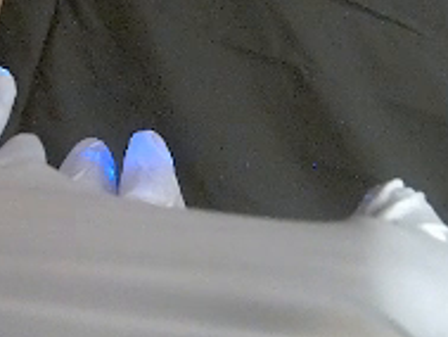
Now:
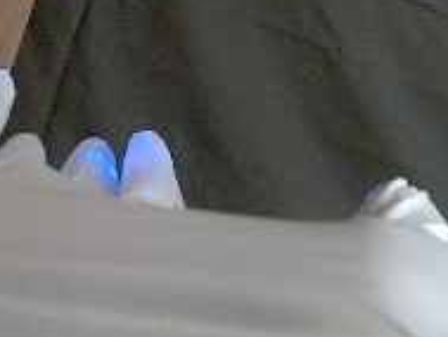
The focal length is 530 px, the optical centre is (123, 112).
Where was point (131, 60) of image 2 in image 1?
[97, 88]
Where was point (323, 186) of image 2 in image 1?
[303, 208]
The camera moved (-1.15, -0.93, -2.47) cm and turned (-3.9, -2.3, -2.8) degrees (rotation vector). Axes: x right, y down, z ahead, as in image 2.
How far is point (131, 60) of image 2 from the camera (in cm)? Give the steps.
In image 1: (97, 88)
Lens distortion: small
With the camera's turn undone = (97, 88) rotated by (3.9, 2.3, 2.8) degrees = (120, 51)
Disparity in x = 120 - 131 = -11 px
Pixels from centre = 120 - 123 = -3 px
Depth = (focal length * move right - pixels from centre * move ahead) / disparity = (530 * (-1.15) - (-3) * (-2.47)) / (-11) = (-609.5 - 7.41) / (-11) = -616.91 / (-11) = 56.1 cm
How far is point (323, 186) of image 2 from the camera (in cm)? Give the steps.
In image 1: (303, 208)
Lens distortion: small, but non-square pixels can throw off triangulation
Estimated depth ~ 58.9 cm
